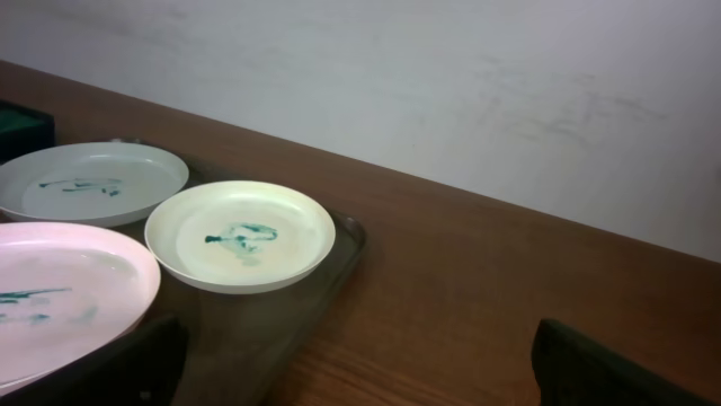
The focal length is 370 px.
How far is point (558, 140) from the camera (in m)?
0.537
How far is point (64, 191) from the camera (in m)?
0.406
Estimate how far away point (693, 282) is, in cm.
48.7
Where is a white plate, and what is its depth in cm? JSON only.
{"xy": [241, 235], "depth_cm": 39.2}
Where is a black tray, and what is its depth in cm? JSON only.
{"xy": [249, 328], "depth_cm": 29.3}
